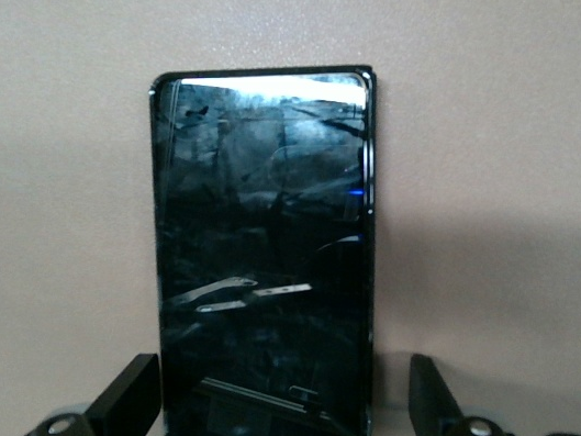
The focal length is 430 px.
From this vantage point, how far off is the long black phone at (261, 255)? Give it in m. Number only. 0.137
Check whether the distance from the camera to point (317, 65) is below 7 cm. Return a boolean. false
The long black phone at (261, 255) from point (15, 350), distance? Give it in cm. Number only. 11.1
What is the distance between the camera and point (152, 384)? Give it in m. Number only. 0.146
